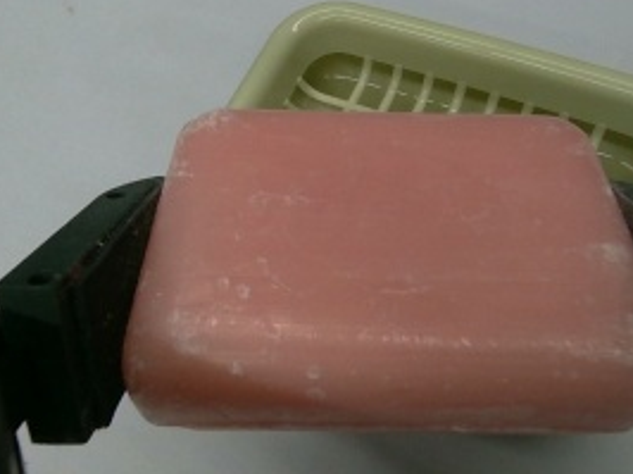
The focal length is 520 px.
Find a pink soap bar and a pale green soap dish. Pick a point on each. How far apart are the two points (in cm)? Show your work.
Pink soap bar: pixel (396, 284), depth ≈ 7.2 cm
Pale green soap dish: pixel (353, 58), depth ≈ 16.0 cm
Difference in the image plane ≈ 5.4 cm
Depth difference = 16.0 - 7.2 = 8.8 cm
Total distance = sqrt(difference in the image plane^2 + depth difference^2) = sqrt(5.4^2 + 8.8^2) = 10.3 cm
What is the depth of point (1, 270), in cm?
16.5
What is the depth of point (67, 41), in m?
0.206
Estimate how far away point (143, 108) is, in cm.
18.7
